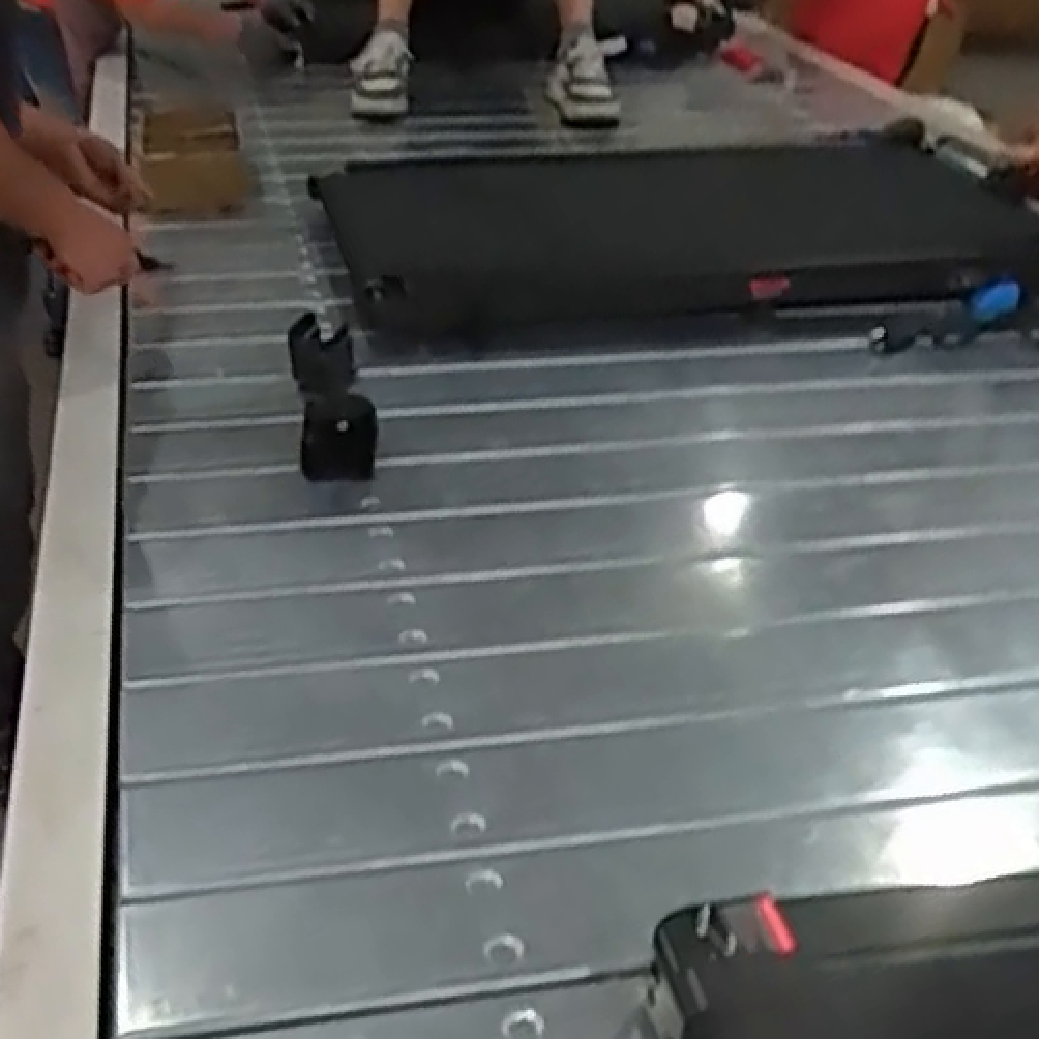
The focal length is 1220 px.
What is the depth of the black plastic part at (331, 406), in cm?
128.5
